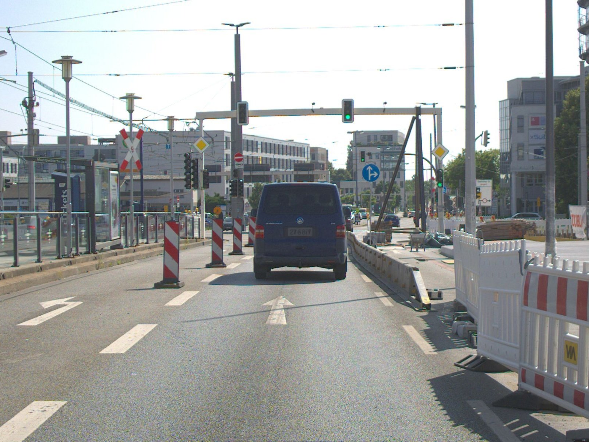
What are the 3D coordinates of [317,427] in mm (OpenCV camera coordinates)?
(154, 1373, 8434)

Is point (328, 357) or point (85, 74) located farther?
point (85, 74)

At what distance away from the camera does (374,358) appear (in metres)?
12.3

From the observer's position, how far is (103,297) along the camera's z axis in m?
20.1

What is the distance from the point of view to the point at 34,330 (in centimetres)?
1493

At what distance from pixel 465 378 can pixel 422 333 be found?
3759 millimetres

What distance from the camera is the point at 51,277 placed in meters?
23.4

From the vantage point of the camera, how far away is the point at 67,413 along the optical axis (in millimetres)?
9022

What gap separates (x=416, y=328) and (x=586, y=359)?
718 centimetres

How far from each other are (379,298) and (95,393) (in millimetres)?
10441

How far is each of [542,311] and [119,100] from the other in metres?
29.4

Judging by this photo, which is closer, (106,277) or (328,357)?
(328,357)

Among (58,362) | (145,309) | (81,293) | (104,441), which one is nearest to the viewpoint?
(104,441)

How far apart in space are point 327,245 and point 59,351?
39.1 feet

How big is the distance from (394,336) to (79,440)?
6751 millimetres

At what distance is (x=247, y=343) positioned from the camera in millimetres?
13620

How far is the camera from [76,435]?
27.0 ft

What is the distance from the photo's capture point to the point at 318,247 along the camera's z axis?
24.2m

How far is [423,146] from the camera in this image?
184 ft

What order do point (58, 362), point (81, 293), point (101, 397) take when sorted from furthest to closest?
point (81, 293) > point (58, 362) > point (101, 397)

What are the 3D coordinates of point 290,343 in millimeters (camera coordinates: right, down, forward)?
(-45, 1306, 13489)

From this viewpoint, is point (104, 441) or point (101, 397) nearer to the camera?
point (104, 441)

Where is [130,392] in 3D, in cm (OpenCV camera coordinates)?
(-131, 135, 1004)
